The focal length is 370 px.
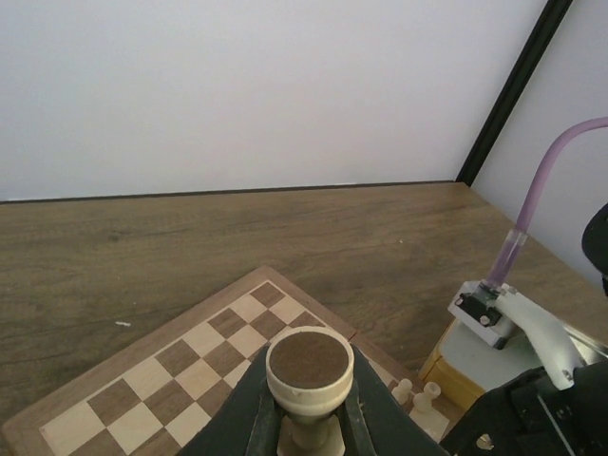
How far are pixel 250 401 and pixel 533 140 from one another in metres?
0.88

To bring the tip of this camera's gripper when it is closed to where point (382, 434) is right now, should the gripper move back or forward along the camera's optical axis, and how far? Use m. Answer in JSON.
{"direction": "back", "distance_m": 0.041}

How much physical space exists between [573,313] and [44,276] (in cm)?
72.1

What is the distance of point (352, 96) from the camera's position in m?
0.65

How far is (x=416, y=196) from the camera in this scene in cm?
76.1

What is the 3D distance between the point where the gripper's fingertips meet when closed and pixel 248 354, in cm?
28.9

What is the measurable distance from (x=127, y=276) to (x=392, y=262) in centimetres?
36.8

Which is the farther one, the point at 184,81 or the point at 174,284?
the point at 184,81

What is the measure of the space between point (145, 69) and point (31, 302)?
32.0 centimetres

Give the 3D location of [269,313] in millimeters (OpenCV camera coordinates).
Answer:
(-42, 91, 411)

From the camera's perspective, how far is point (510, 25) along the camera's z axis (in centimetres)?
69.2

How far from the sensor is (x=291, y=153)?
677 millimetres

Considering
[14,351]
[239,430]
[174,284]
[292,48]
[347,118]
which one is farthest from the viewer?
[347,118]

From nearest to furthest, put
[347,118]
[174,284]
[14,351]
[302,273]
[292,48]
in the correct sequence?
[14,351]
[174,284]
[302,273]
[292,48]
[347,118]

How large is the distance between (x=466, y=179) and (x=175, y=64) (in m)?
0.70

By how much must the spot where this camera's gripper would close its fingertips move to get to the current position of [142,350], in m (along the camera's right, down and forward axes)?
(-0.155, 0.077, 0.251)

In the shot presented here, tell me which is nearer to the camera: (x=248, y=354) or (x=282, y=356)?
(x=282, y=356)

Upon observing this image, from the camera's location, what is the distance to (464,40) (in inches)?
26.45

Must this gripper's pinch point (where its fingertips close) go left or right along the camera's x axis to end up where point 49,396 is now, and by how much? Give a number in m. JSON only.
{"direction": "left", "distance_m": 0.209}

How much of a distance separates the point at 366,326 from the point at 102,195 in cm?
44.9

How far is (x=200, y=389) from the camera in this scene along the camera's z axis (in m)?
0.33

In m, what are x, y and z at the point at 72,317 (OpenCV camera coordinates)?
(-0.245, 0.090, 0.385)

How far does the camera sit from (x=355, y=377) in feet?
0.23

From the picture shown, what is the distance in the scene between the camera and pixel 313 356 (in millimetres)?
68

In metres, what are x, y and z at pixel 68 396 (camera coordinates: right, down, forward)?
(-0.195, 0.135, 0.300)

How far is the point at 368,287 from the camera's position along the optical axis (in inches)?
20.30

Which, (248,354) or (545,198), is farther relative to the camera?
(545,198)
